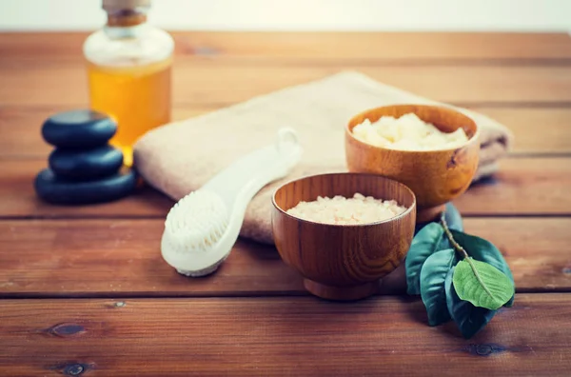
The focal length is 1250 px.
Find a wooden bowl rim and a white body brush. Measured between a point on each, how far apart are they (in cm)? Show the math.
Wooden bowl rim: at (345, 225), depth: about 82.9 cm
White body brush: at (222, 208), depth: about 93.1 cm
Offset across the image: about 8.8 cm
Depth offset = 93.1 - 82.9 = 10.2 cm
Distance = sqrt(offset across the image^2 + depth offset^2) = sqrt(8.8^2 + 10.2^2) = 13.5 cm
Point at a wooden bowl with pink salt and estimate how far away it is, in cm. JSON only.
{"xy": [343, 231], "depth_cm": 82.9}
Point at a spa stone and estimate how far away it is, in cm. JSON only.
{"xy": [84, 188], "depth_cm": 103.6}
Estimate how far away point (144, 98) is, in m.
1.106
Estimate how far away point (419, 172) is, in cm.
91.9
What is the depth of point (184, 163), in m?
1.057
